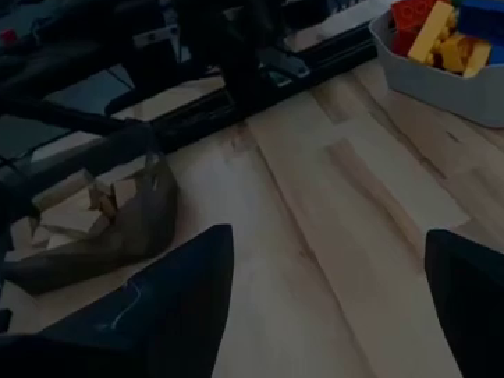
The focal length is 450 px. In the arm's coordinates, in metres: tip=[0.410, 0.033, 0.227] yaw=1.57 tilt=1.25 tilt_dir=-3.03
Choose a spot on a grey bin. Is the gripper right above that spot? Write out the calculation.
Grey bin: pixel (476, 45)
Spot straight below the gripper: below the picture
Offset right in the picture ≈ 0.131 m
Offset up in the picture ≈ 0.367 m
Picture right, in the arm's axes = (cos(yaw), sin(yaw)) = (cos(1.57), sin(1.57)) = (0.001, 1.000)
Picture up, in the arm's axes = (-sin(yaw), cos(yaw)) = (-1.000, 0.001)
Move = offset right × picture right + offset up × picture up = 0.131 × (0.001, 1.000) + 0.367 × (-1.000, 0.001) = (-0.367, 0.131) m
Goal = tip + move = (0.410, 0.033) + (-0.367, 0.131) = (0.043, 0.164) m
Length of the move = √((-0.367)² + 0.131²) = 0.390 m
Lined up (within 0.02 m)? 0.390 ≥ 0.02, so no
